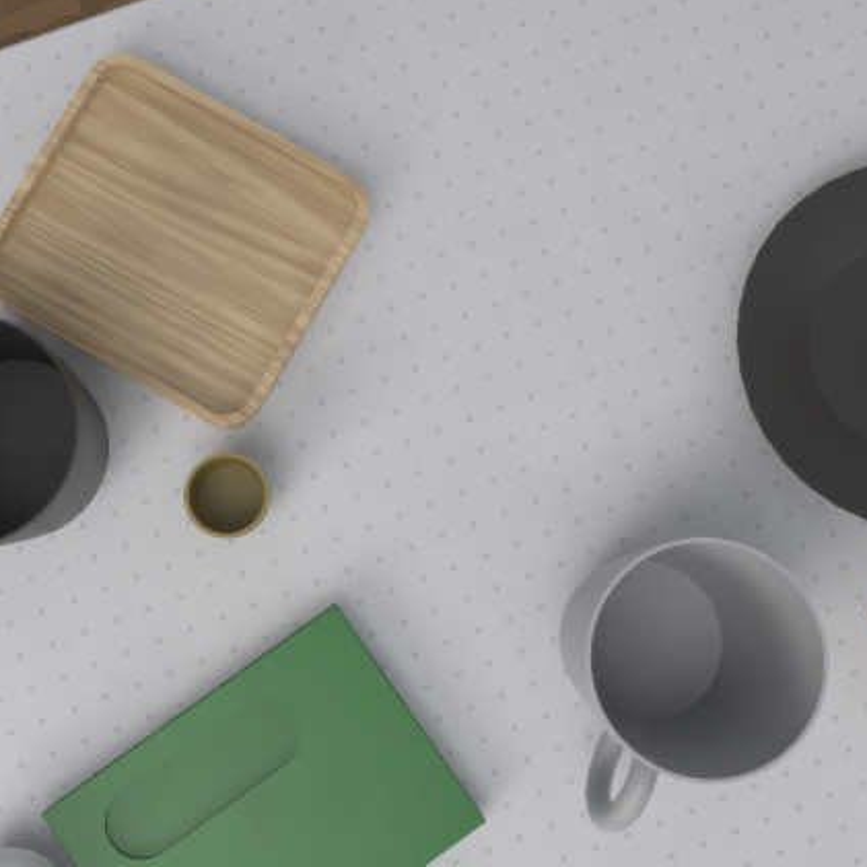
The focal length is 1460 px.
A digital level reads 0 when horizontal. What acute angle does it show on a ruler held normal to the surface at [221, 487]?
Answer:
90°
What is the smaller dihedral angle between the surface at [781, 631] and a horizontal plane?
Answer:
86°
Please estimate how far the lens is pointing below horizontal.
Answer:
84°
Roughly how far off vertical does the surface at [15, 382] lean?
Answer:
90°
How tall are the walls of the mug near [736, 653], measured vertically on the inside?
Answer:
104 mm
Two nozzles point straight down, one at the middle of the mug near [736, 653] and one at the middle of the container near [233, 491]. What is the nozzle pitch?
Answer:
181 mm
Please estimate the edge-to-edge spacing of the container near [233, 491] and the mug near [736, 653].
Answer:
126 mm
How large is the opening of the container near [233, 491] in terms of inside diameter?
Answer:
30 mm
